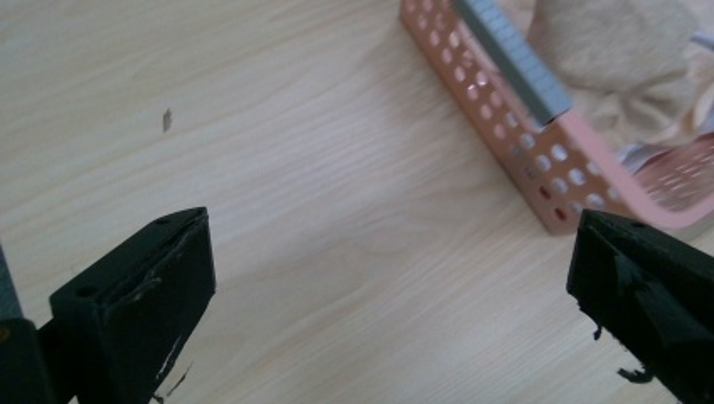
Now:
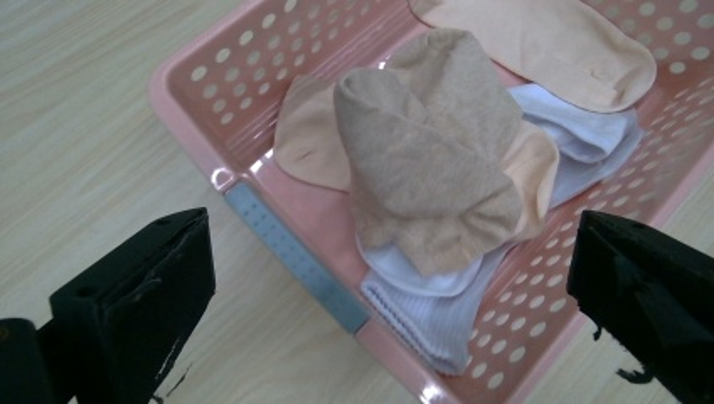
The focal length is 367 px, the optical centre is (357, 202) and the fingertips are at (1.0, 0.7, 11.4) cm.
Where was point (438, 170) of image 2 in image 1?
[624, 40]
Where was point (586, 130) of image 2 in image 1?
out of view
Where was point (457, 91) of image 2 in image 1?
out of view
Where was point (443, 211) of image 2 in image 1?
[617, 80]
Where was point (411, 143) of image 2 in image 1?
[610, 5]
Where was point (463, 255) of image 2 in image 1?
[615, 139]
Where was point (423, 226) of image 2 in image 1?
[587, 100]
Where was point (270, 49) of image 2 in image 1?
out of view
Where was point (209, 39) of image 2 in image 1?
out of view
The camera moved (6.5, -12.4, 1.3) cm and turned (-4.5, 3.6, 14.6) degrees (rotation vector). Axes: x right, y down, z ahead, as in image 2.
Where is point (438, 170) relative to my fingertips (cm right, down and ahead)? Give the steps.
Same point in image 1: (624, 40)
Lens distortion: small
Corrected for the turn = (624, 40) rotated by (4.5, -3.6, -14.6) degrees = (549, -49)
Shift in y = -49 - 170 = -219 px
Pixels from centre = -49 - 202 = -251 px
Depth = (focal length · move down - pixels from centre · move ahead) / shift = (367 · (-12.4) - (-251) · 1.3) / (-219) = (-4550.8 - (-326.3)) / (-219) = -4224.5 / (-219) = 19.3 cm
Right of the camera = (x - centre x) · depth / focal length = (438 - 357) · 19.3 / 367 = 4.3 cm
Down from the camera = (y - centre y) · depth / focal length = (170 - 202) · 19.3 / 367 = -1.7 cm
From the fingertips = (right, down, depth) - fingertips = (4.3, -1.7, 19.3) - (1.0, 0.7, 11.4) = (3.3, -2.4, 7.9) cm
Would closing now pinch that exact spot? no
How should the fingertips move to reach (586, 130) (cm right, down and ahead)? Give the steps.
Same point in image 1: out of view, so can't triangulate
Depth by eye ≈ 22.4 cm
Right of the camera ≈ 14.2 cm
Down from the camera ≈ -4.4 cm
From the fingertips = (right, down, depth) - fingertips = (14.2, -4.4, 22.4) - (1.0, 0.7, 11.4) = (13.2, -5.1, 11.0) cm
Would closing now pinch that exact spot? no
